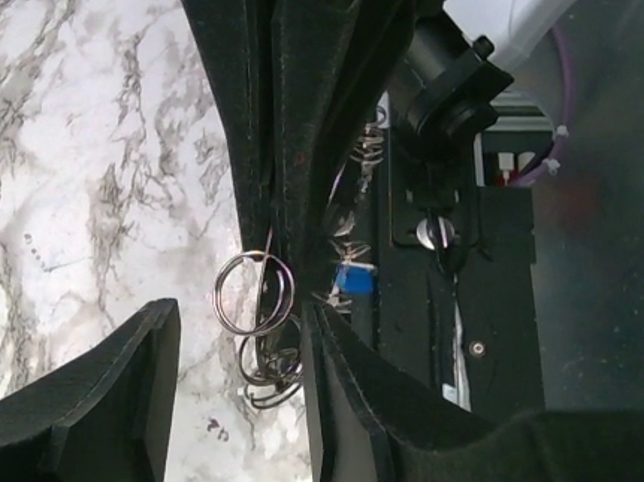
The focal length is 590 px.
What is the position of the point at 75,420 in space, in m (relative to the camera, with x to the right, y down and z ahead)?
(-0.031, 0.023, 0.071)

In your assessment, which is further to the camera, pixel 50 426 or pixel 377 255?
pixel 377 255

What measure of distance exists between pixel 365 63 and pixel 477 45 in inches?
9.85

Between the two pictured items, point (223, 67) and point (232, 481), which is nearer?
point (223, 67)

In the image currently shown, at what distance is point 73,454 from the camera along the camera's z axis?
6.6cm

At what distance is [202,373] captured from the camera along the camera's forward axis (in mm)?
457

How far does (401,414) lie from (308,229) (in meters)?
0.084

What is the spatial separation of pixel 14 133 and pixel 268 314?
478 millimetres

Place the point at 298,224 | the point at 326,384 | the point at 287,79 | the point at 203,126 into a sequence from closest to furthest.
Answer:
the point at 326,384, the point at 287,79, the point at 298,224, the point at 203,126

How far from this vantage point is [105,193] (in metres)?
0.508

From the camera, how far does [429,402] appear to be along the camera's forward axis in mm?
85

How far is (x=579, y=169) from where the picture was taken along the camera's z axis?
515 mm

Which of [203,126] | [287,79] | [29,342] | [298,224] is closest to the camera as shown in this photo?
[287,79]

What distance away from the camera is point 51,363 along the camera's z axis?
458mm

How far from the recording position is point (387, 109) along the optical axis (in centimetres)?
51.9

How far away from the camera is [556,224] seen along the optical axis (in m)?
0.498

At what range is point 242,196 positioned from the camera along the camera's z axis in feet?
0.495

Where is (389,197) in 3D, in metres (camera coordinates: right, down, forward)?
(0.055, -0.036, 0.502)

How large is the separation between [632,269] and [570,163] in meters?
0.100

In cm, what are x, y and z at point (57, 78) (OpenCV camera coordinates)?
(-25.9, -15.9, 54.9)

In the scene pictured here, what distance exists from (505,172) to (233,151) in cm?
41.2

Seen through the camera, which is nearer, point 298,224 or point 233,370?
point 298,224
